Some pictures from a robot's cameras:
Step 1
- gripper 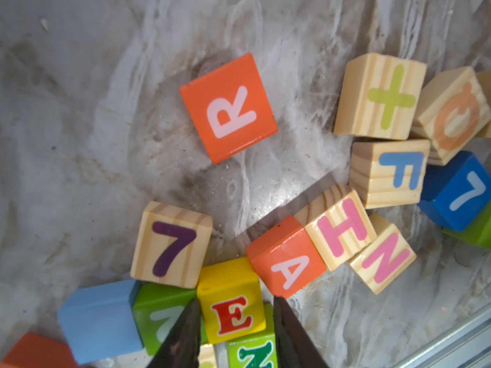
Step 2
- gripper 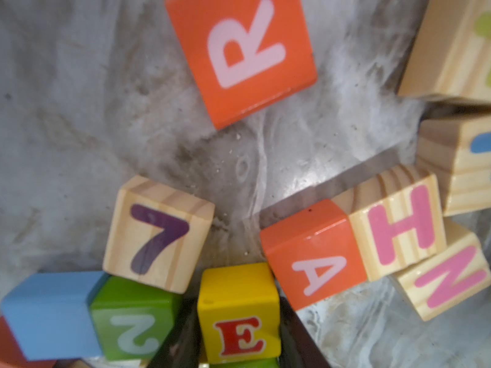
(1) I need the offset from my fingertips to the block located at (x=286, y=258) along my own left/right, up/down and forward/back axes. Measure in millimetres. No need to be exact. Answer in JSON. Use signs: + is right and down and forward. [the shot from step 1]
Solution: {"right_mm": 22, "down_mm": -16, "forward_mm": 13}
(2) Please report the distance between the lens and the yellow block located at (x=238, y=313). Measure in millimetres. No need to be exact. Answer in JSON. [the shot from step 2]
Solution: {"result_mm": 73}
